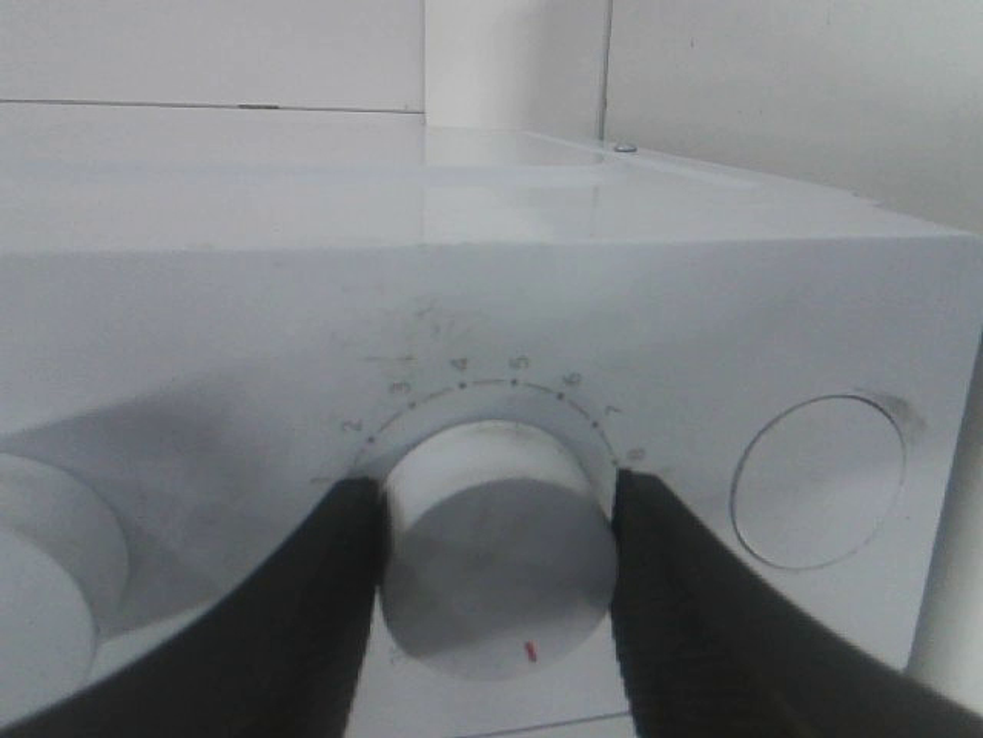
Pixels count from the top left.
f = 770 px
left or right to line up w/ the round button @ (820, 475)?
right
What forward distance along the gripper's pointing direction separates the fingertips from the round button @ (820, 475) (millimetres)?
16
